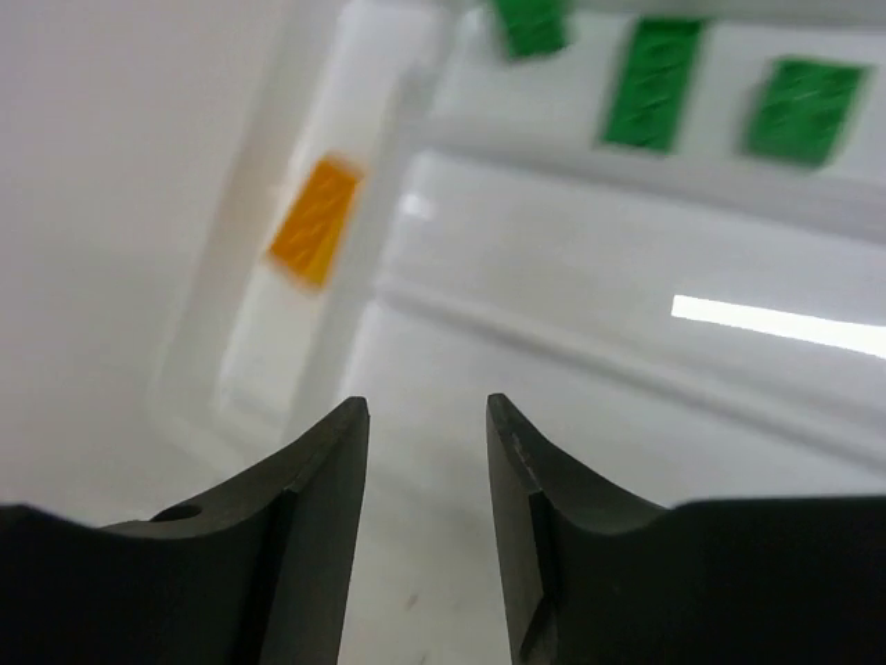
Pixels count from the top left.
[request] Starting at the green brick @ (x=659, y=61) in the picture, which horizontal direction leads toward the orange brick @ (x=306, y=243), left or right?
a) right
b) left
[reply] b)
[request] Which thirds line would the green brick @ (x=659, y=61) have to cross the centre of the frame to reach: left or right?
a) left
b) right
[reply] a)
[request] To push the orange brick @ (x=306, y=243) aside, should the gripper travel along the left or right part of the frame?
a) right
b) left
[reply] b)
